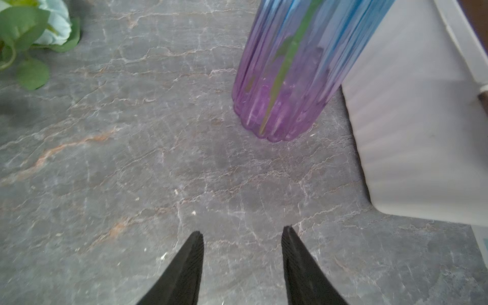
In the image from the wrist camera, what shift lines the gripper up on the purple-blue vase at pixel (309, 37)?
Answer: Along its own axes, the gripper should go toward the purple-blue vase by 0.047 metres to the right and 0.099 metres up.
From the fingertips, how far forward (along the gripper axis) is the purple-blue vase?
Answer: Along where the gripper points, the separation between its tips and the purple-blue vase is 0.075 metres.
